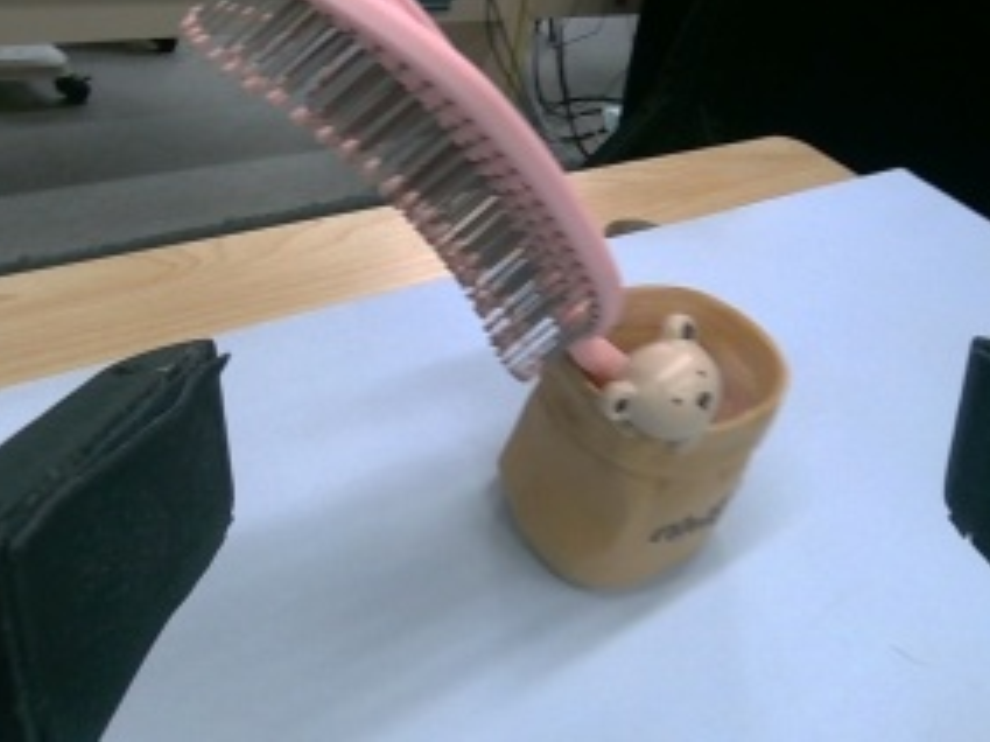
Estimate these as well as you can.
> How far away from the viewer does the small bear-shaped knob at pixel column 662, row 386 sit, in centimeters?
19.7 cm
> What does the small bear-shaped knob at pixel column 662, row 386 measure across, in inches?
1.1 in
